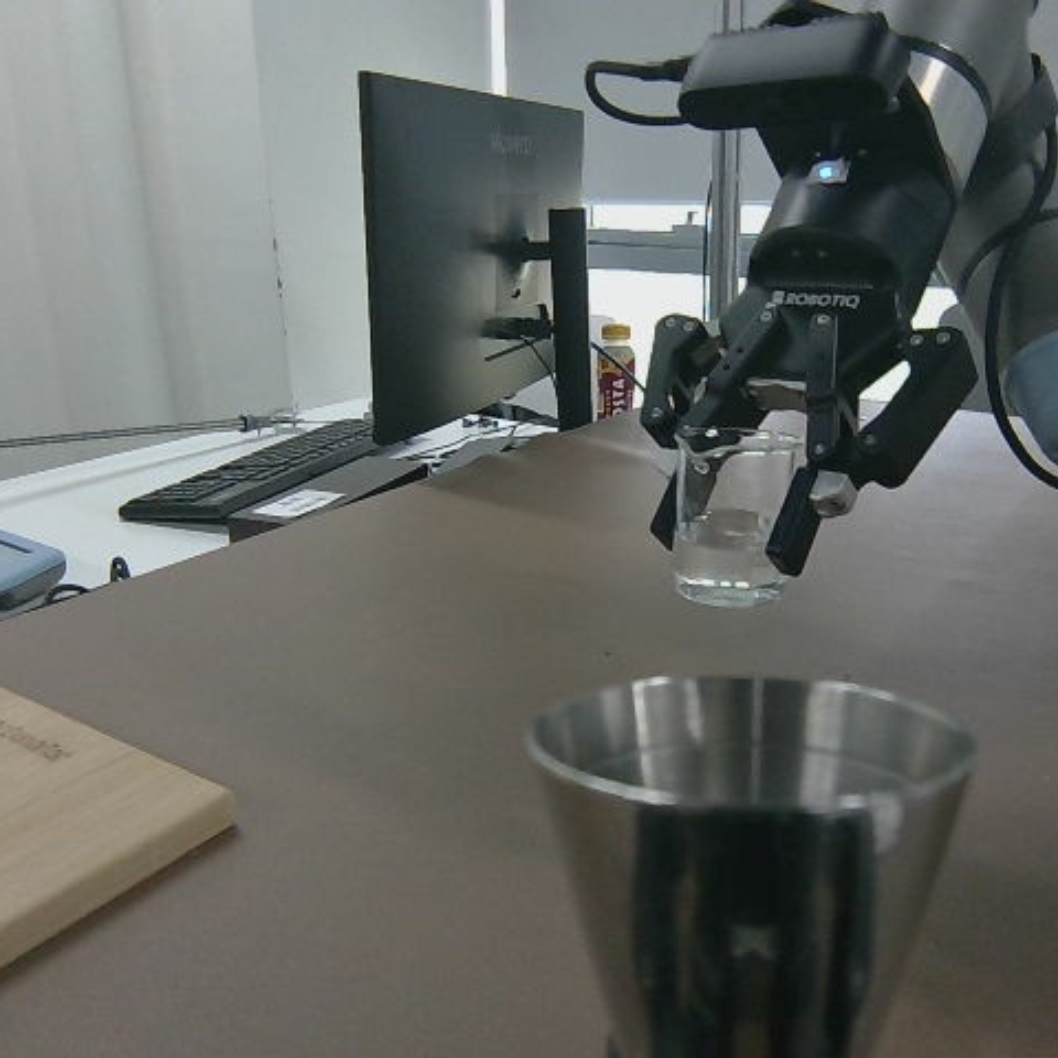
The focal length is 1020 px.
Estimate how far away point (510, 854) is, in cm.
42.3
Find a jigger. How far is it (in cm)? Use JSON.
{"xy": [754, 827], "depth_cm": 14.3}
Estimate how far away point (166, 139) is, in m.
2.33
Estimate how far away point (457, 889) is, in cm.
40.2
